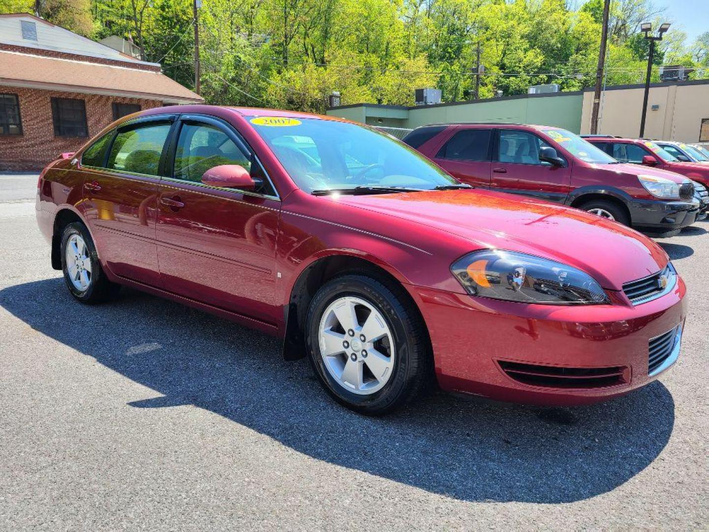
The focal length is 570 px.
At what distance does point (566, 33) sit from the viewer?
2685 inches

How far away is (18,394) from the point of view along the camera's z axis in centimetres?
311

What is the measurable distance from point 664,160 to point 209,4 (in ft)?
161

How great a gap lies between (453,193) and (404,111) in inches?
1414

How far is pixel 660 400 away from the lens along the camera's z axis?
3.13m

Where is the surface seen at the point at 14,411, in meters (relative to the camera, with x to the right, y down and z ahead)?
(-1.74, 0.75, 2.91)

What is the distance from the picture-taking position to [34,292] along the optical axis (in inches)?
201

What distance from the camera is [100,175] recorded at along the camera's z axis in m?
4.45

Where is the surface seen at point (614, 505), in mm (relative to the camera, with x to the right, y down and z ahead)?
(1014, 933, 2219)

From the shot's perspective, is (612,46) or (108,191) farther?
(612,46)

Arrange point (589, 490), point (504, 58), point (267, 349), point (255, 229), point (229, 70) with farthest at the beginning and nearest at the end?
point (504, 58) → point (229, 70) → point (267, 349) → point (255, 229) → point (589, 490)

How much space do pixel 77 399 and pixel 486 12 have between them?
67086 mm

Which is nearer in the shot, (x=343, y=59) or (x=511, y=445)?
(x=511, y=445)

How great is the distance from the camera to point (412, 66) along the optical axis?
52.8 metres

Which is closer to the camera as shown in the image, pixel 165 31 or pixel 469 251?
pixel 469 251

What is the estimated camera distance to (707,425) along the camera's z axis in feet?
9.34

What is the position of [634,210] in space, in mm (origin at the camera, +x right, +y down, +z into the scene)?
(3752, -749, 7621)

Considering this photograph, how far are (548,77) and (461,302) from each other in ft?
233

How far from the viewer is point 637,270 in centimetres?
273

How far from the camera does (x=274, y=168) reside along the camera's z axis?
3289 millimetres

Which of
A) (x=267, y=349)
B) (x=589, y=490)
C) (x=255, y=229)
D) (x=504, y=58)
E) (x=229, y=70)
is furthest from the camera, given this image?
(x=504, y=58)

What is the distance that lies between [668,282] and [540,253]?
89 cm

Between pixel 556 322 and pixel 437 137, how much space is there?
269 inches
